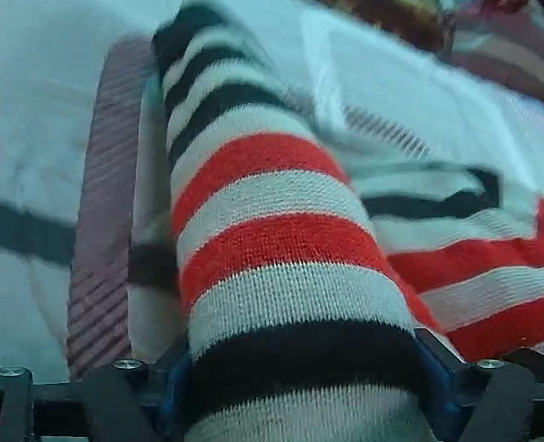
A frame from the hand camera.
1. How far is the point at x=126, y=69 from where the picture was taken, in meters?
0.263 m
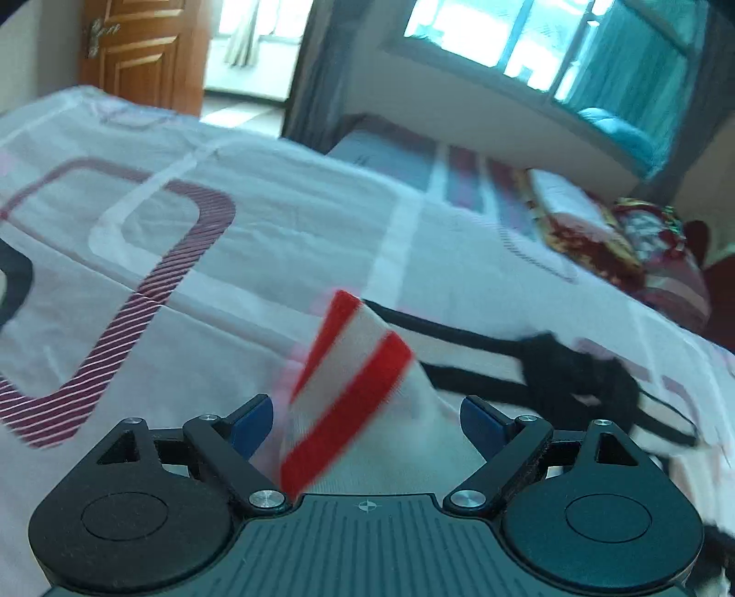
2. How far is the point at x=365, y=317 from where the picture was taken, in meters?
0.158 m
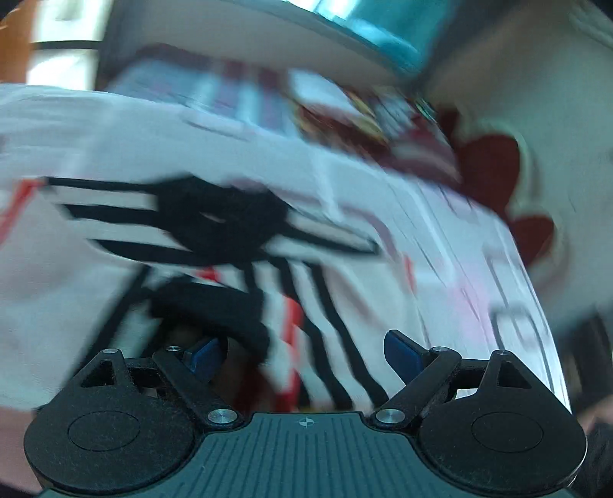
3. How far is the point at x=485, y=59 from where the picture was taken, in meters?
1.367 m
